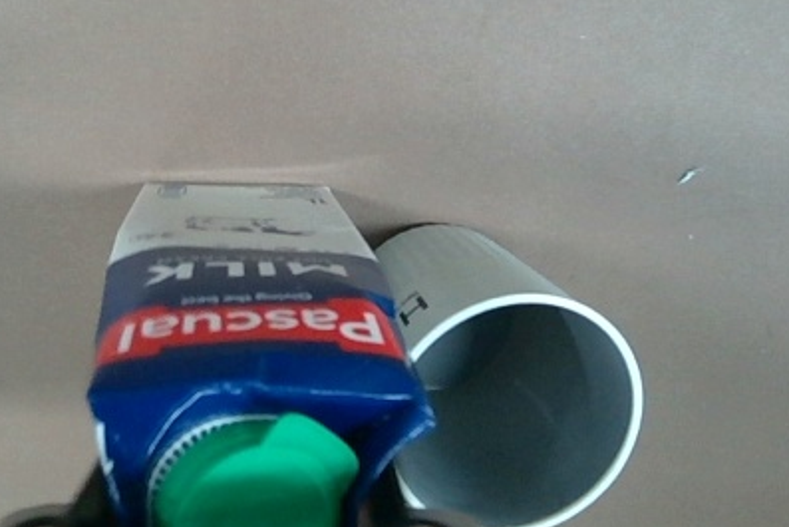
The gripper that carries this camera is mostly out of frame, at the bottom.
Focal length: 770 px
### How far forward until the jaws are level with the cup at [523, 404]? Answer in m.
~0.130 m.

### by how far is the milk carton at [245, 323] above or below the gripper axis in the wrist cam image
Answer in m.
0.044 m up.

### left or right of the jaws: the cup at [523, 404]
Right.

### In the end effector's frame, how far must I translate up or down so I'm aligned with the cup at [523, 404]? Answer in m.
0.023 m down.

